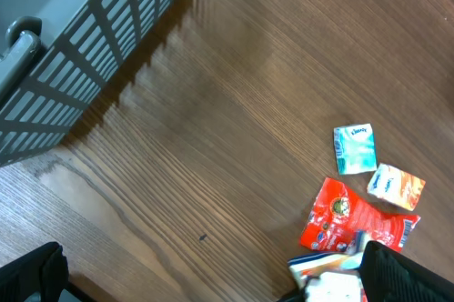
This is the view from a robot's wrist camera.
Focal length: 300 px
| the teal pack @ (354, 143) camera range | 43.8 cm. |
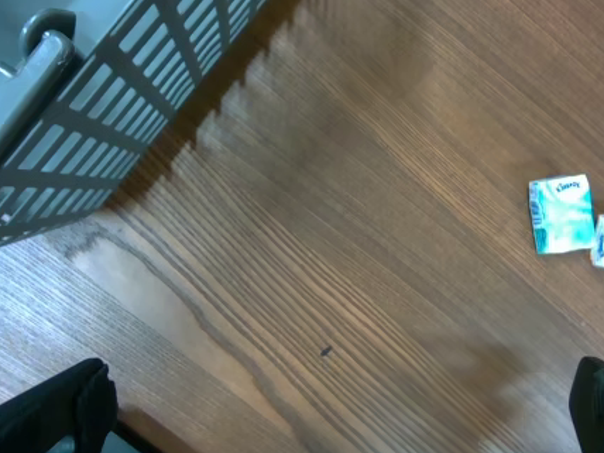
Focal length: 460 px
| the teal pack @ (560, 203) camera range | 43.8 cm. |
